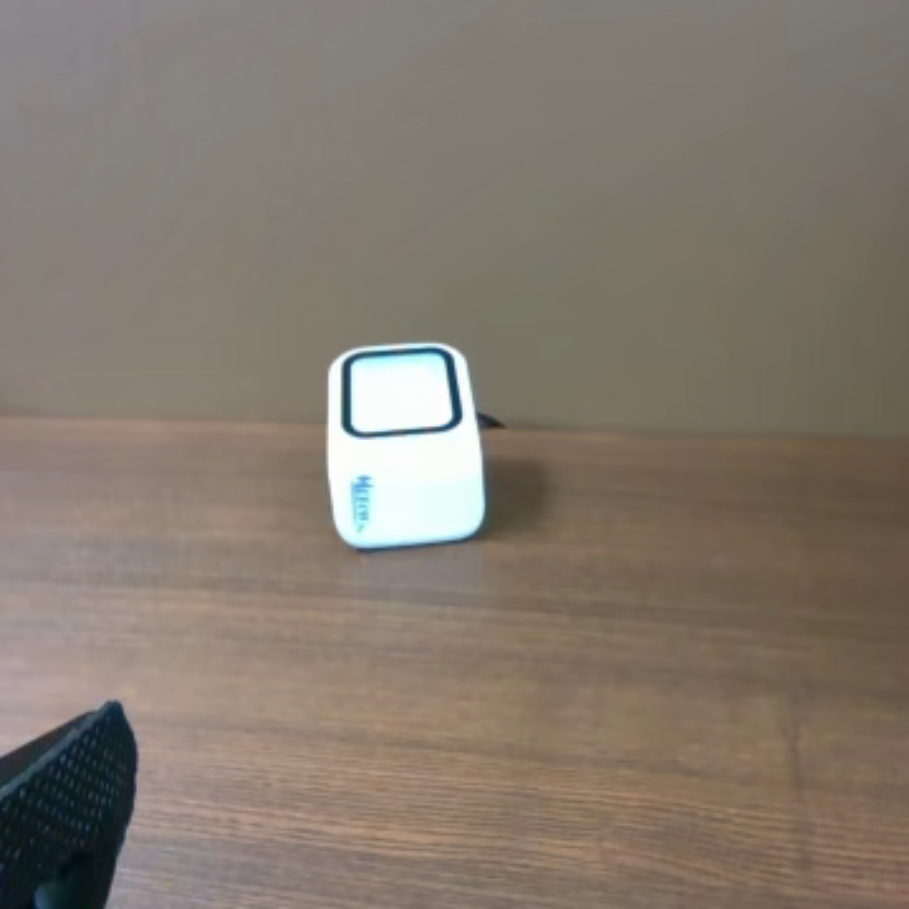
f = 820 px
remaining fingertip advance to the white rounded-rectangular scanner at (400, 438)?
14.6 in
How far do the fingertips need to slide left or right to match up with the white rounded-rectangular scanner at (400, 438)?
3.1 in to the left
